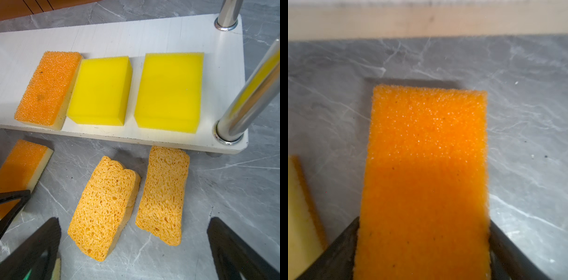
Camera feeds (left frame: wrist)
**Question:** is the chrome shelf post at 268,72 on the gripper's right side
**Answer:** yes

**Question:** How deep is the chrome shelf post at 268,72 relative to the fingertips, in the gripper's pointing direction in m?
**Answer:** about 0.030 metres

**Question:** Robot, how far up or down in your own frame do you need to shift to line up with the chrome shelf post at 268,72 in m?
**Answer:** up by 0.077 metres

